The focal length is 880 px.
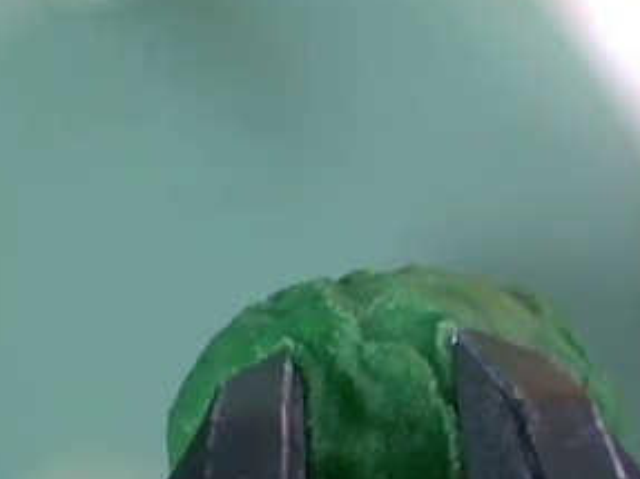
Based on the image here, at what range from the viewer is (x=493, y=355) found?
0.290ft

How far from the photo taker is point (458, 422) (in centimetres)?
8.9

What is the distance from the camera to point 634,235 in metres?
0.208

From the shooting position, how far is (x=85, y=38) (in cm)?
23.3

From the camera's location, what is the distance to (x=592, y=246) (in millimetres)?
207

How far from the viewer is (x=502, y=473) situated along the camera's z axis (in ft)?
0.247

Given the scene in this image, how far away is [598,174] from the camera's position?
21.6 centimetres
